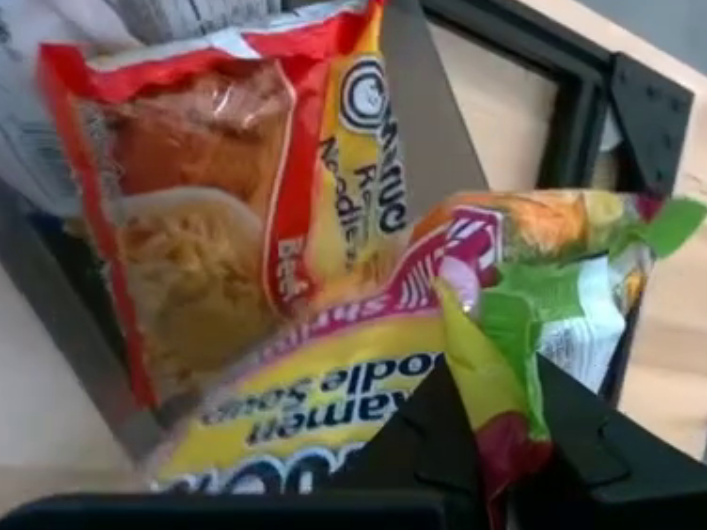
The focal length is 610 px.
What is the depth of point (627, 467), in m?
0.063
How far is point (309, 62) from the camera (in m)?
0.167
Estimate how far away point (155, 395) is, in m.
0.195
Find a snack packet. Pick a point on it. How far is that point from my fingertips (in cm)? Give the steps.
Where the fingertips would meet: pixel (500, 370), depth ≈ 10.9 cm
Snack packet: pixel (228, 128), depth ≈ 15.4 cm
Ahead = object depth - fingertip depth = 15.4 - 10.9 = 4.5 cm
Right of the fingertips ≈ -6.4 cm
Down from the fingertips ≈ -5.3 cm
Total distance = √(ahead² + right² + down²) = √(4.5² + (-6.4)² + (-5.3)²) = 9.4 cm
